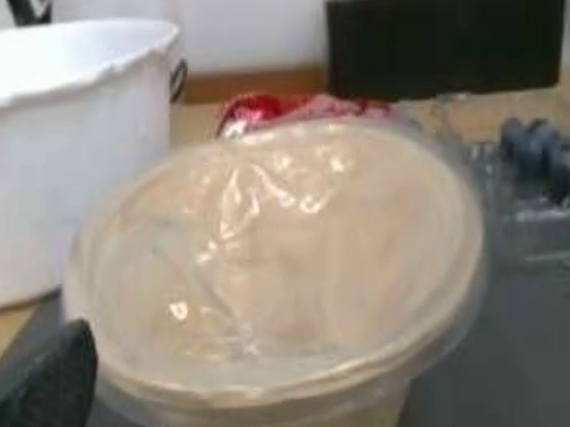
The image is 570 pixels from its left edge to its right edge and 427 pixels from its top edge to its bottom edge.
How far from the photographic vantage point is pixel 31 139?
0.366 metres

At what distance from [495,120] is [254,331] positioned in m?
0.395

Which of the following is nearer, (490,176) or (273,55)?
(490,176)

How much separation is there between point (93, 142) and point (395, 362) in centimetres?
25.1

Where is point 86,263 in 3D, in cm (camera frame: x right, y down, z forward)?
(-6.7, 1.3, 24.9)

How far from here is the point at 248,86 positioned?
0.762 meters

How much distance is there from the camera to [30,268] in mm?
390

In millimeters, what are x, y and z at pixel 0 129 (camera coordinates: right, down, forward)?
(-136, -30, 356)

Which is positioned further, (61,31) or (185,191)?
(61,31)

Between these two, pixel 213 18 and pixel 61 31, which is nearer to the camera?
pixel 61 31

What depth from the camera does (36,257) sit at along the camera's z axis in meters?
0.389

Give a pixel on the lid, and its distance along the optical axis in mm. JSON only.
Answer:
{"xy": [278, 262], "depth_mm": 317}

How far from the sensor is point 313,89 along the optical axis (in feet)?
2.481

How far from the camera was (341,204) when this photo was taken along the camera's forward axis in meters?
0.330

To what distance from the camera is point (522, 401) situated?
276mm

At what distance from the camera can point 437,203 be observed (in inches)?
10.79

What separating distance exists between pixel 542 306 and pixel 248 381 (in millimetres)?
210

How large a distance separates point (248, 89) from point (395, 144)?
45.0 cm
